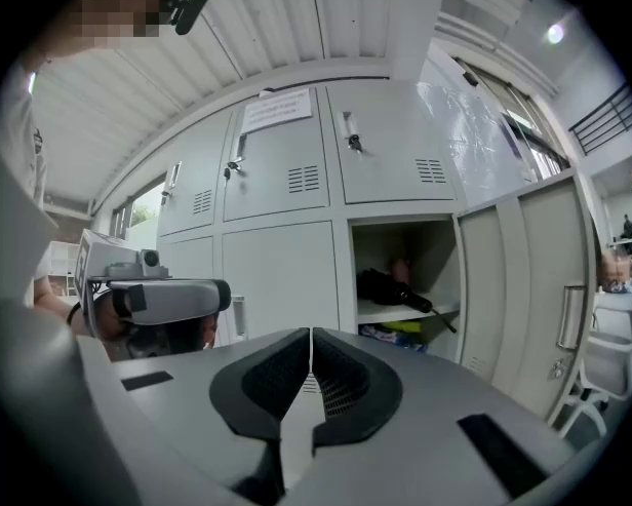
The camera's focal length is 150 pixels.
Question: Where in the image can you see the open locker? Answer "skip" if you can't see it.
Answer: (401, 243)

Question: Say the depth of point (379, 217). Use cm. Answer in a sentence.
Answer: Along the camera's viewing axis, point (379, 217) is 29.8 cm out.

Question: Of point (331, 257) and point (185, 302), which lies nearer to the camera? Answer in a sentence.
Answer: When point (331, 257) and point (185, 302) are compared by distance to the camera, the closer is point (185, 302).

